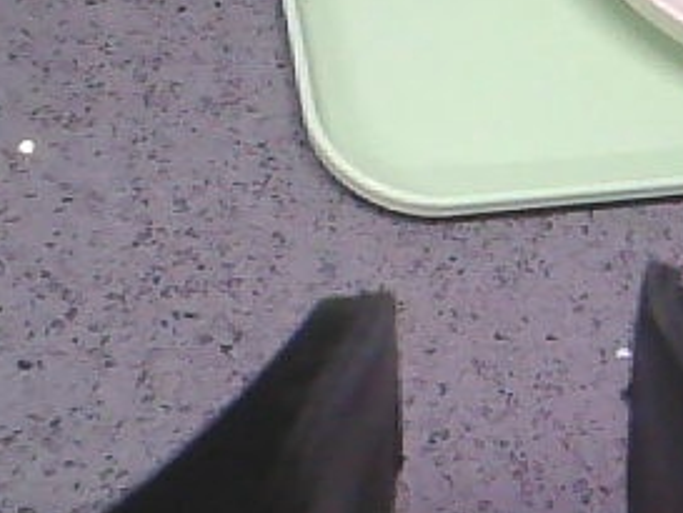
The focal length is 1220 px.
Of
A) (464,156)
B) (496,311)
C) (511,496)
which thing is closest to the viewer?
(511,496)

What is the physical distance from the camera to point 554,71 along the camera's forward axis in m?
0.36

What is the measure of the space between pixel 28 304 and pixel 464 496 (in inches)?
4.41

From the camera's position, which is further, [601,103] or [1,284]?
[601,103]

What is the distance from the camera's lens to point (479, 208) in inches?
12.90

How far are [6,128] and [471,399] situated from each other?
0.455 feet

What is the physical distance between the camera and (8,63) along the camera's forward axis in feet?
1.13

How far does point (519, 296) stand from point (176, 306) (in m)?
0.09

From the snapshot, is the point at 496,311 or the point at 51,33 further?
the point at 51,33

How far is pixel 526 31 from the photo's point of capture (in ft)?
1.21

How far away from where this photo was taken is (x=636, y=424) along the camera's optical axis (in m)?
0.12

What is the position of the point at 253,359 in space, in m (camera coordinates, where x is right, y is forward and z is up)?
(-0.020, 0.307, -0.024)

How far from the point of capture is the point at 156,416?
297mm

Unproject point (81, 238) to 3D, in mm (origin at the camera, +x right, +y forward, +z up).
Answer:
(-63, 318, 5)

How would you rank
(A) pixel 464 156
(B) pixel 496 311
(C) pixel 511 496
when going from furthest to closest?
(A) pixel 464 156 > (B) pixel 496 311 > (C) pixel 511 496

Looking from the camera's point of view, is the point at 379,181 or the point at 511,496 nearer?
the point at 511,496

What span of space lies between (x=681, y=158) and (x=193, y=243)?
0.463ft

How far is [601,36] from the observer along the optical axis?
373mm

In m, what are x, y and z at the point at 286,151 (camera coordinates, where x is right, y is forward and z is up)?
(-0.015, 0.339, 0.029)

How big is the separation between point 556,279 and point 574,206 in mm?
25

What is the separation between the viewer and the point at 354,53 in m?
0.36

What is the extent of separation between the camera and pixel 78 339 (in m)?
0.30

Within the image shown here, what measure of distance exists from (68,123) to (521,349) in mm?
133
